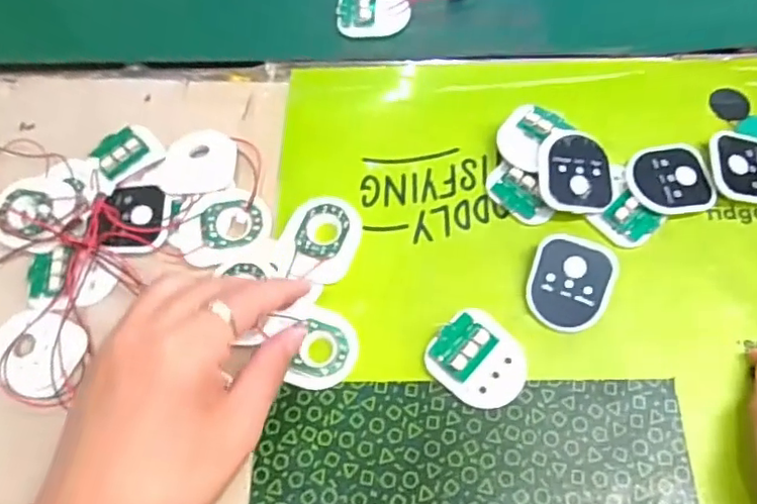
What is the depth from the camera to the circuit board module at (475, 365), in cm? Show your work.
Opposite edges: (440, 328), (518, 396)
Actual size parallel to the image plane ≈ 6.2 cm
Size in pixels = √((518 − 440)² + (396 − 328)²) = 103 px
Focal length ≈ 600 px
Distance = focal length × actual size ÷ size in pixels = 600 × 6.2 ÷ 103 = 36.1 cm
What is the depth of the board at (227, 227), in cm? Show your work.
Opposite edges: (199, 224), (263, 224)
Actual size parallel to the image plane ≈ 4.2 cm
Size in pixels = 263 − 199 = 64 px
Distance = focal length × actual size ÷ size in pixels = 600 × 4.2 ÷ 64 = 39.4 cm
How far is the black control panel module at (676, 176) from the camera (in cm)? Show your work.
Opposite edges: (627, 181), (711, 181)
Actual size parallel to the image plane ≈ 5.6 cm
Size in pixels = 711 − 627 = 84 px
Distance = focal length × actual size ÷ size in pixels = 600 × 5.6 ÷ 84 = 40.0 cm
